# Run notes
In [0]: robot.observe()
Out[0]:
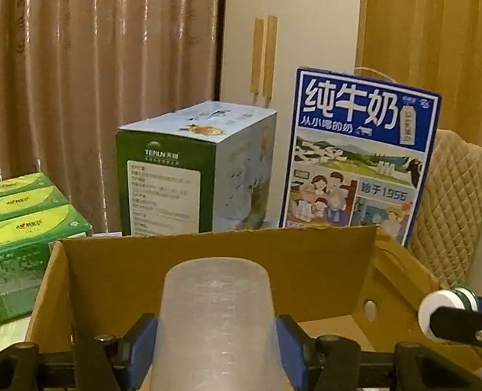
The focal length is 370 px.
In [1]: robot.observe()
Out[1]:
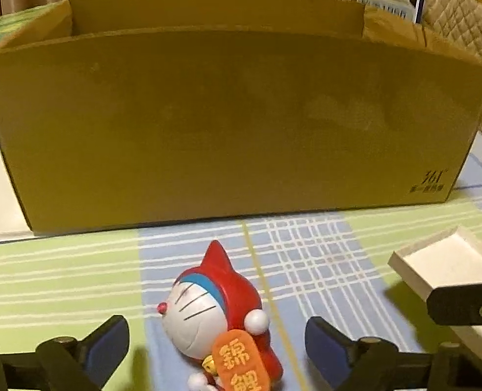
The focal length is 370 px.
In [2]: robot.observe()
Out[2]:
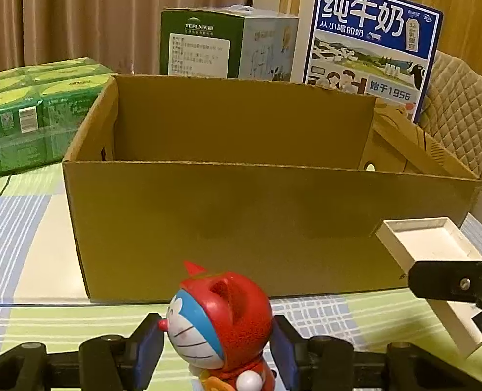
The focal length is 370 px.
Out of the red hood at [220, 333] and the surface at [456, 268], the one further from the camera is the surface at [456, 268].
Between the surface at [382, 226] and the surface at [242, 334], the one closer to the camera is the surface at [242, 334].
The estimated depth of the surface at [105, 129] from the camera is 317 millimeters.
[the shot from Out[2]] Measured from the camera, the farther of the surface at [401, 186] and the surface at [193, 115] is the surface at [193, 115].
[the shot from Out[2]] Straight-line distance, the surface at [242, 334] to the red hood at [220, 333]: 8 millimeters.
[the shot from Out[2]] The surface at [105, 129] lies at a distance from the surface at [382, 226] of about 250 millimeters.
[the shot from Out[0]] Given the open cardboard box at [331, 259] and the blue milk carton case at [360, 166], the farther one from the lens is the blue milk carton case.
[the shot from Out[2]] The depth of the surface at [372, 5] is 540 millimeters.
